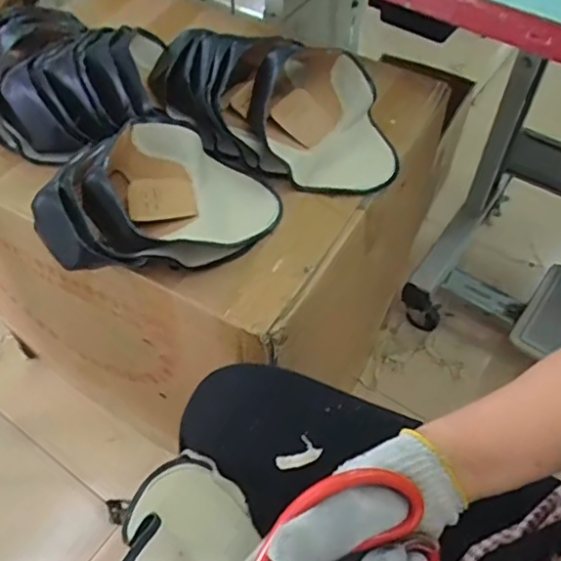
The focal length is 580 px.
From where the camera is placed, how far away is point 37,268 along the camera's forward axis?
754 mm

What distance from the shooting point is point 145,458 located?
112.3 cm

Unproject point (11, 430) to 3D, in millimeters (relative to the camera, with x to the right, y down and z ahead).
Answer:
(-536, 298, 1161)

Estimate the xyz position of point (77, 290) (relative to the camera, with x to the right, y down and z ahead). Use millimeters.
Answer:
(-257, 13, 740)

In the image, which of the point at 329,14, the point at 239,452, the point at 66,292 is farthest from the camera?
the point at 329,14

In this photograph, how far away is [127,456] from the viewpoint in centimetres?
112.9

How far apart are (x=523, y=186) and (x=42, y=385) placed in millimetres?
1130

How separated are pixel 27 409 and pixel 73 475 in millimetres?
175

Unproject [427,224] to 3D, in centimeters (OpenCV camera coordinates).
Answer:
(34.9, -13.3, 138.6)

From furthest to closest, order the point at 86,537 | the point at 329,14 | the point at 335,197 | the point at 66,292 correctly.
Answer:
1. the point at 329,14
2. the point at 86,537
3. the point at 66,292
4. the point at 335,197

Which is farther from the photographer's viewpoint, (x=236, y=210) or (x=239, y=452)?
(x=236, y=210)

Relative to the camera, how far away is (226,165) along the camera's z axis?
71.9cm

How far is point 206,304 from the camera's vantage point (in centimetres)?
60.6

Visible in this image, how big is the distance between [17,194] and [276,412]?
44.7cm

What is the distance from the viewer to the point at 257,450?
47.1 centimetres

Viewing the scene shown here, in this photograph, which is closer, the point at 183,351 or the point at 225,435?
the point at 225,435

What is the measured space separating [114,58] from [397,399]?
863mm

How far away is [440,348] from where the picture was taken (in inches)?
51.03

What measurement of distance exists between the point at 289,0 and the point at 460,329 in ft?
2.510

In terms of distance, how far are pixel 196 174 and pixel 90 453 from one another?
698 mm

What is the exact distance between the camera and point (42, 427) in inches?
45.72

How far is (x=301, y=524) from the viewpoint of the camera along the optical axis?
0.318 m

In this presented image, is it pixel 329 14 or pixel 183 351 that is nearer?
pixel 183 351
